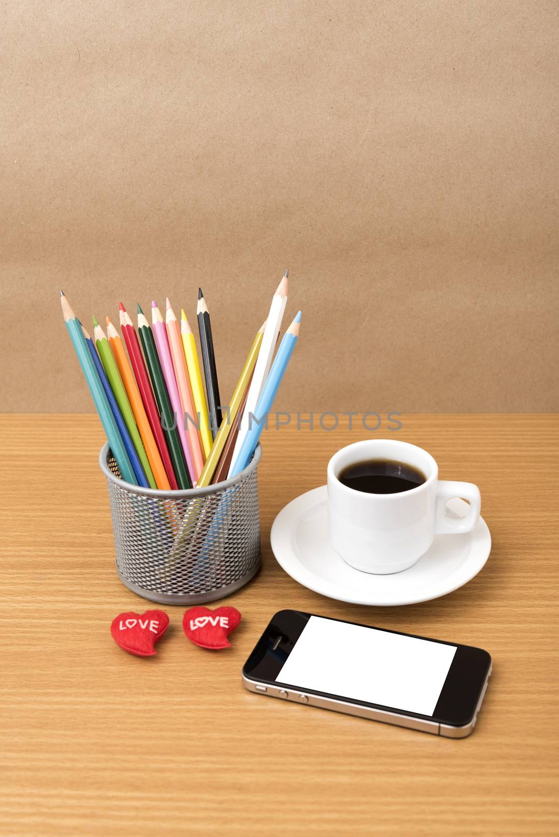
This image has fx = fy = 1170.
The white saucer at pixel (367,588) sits 59.0 centimeters from the camera.
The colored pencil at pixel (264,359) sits 58.9 centimeters from the camera.
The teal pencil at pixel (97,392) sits 58.5 centimeters from the camera.
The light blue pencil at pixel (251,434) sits 59.2 centimeters from the camera.
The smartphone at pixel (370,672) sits 54.1 centimeters from the camera.
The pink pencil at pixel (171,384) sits 60.4 centimeters from the camera.
